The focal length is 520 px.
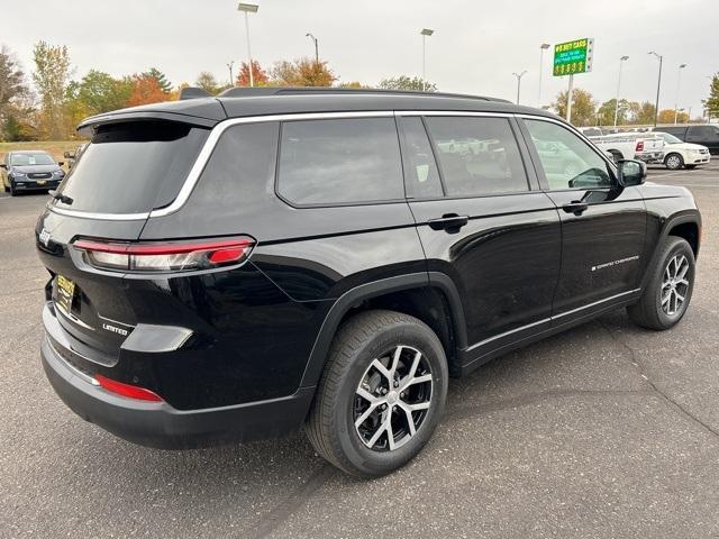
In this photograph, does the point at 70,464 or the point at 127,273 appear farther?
the point at 70,464

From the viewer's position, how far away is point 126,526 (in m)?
2.29

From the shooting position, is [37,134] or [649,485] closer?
[649,485]

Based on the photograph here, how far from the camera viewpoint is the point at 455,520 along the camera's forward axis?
2287 mm

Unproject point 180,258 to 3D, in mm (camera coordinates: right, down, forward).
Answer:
(-675, -40, 1960)

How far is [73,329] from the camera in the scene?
94.0 inches

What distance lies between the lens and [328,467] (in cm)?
271

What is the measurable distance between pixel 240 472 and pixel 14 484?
111cm

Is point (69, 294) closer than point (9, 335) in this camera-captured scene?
Yes

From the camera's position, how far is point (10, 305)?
18.1ft

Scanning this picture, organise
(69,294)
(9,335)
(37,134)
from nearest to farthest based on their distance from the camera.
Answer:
(69,294) → (9,335) → (37,134)

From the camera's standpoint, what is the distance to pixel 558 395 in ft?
11.1

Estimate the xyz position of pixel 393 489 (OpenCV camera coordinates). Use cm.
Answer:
(17, 106, 252)

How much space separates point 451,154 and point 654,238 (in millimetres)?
2147

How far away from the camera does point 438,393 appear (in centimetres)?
276

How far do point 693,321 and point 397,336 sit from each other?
3.52 metres

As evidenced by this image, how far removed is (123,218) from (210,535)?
138 centimetres

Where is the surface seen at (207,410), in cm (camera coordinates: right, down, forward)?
(-62, 57, 211)

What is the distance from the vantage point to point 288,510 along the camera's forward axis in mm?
2383

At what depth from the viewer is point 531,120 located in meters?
3.37

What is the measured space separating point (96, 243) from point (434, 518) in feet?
6.06

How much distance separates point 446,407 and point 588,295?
129 cm

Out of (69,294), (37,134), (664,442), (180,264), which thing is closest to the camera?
(180,264)
